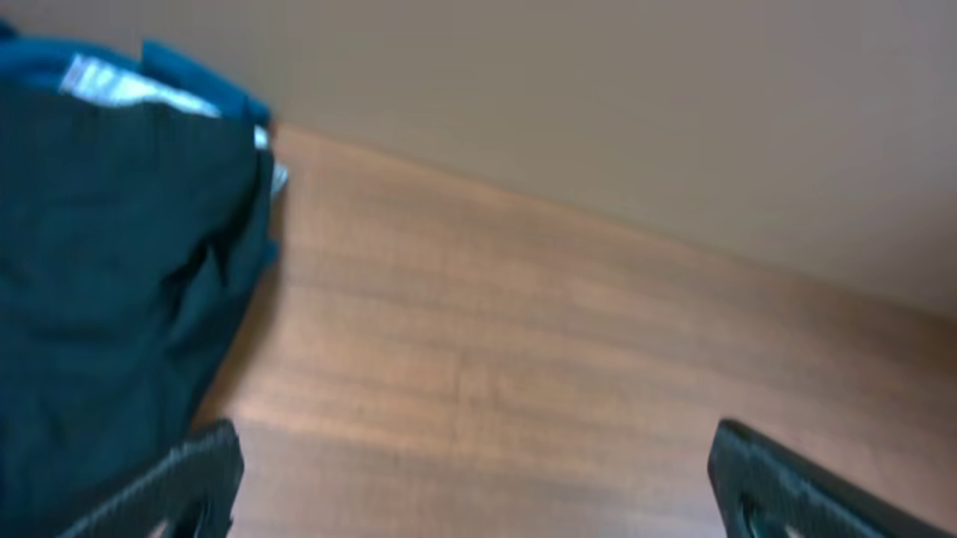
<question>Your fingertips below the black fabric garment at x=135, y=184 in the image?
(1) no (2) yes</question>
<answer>2</answer>
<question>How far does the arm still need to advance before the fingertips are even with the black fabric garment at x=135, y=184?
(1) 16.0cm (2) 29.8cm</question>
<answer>2</answer>
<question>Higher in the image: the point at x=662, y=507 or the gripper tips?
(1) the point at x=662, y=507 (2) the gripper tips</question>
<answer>2</answer>
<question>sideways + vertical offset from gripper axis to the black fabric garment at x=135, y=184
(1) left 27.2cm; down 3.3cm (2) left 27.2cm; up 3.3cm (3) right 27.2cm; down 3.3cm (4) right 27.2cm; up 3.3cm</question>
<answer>1</answer>
